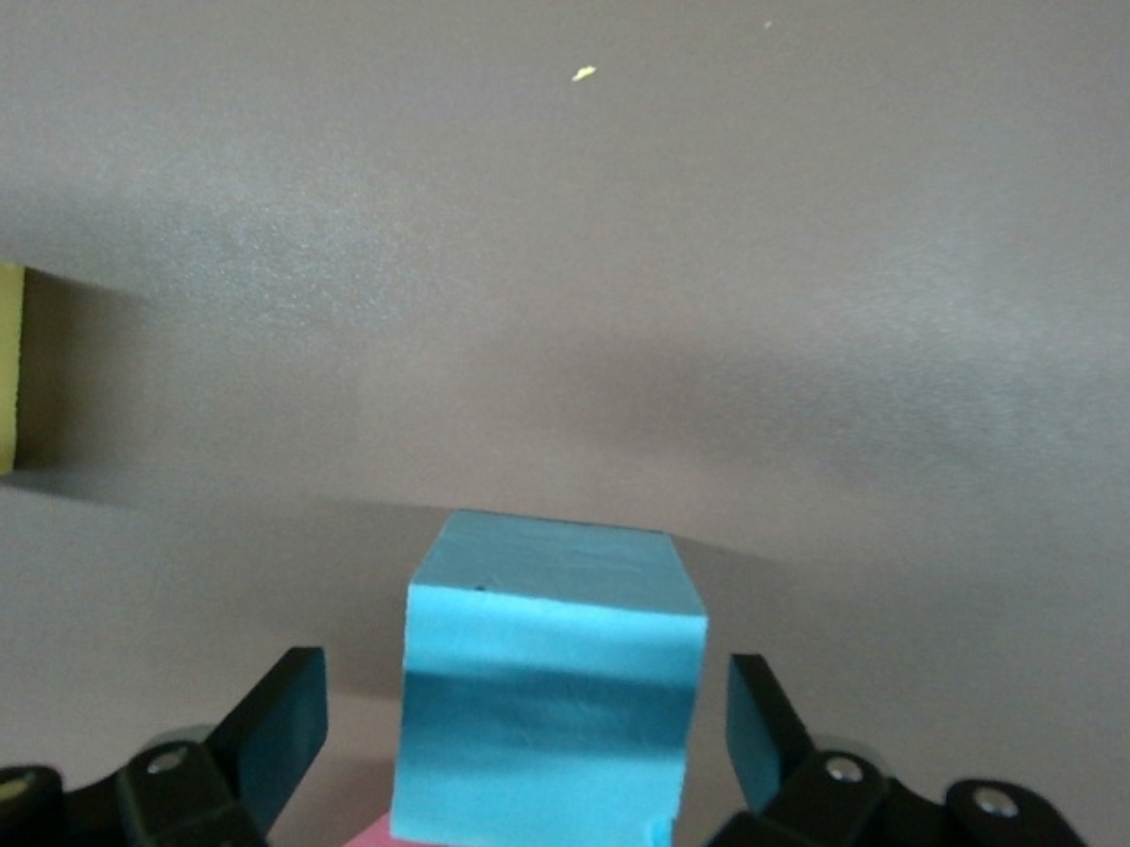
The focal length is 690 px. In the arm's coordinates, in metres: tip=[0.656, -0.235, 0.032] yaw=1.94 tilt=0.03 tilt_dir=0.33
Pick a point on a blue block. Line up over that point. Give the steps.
Blue block: at (544, 697)
Spot straight below the gripper: (527, 689)
Error right in the picture: about 0.005 m
Error up in the picture: about 0.009 m
Picture right, in the arm's axes = (cos(yaw), sin(yaw)) = (cos(1.94), sin(1.94)) = (-0.361, 0.933)
Picture up, in the arm's axes = (-sin(yaw), cos(yaw)) = (-0.933, -0.361)
Move = error right * picture right + error up * picture up = 0.005 * (-0.361, 0.933) + 0.009 * (-0.933, -0.361) = (-0.010, 0.001) m
Goal = tip + move = (0.656, -0.235) + (-0.010, 0.001) = (0.646, -0.234) m
Distance to move = sqrt((-0.010)^2 + 0.001^2) = 0.010 m
Lined up before moving (within 0.02 m)? 0.010 < 0.02, so yes
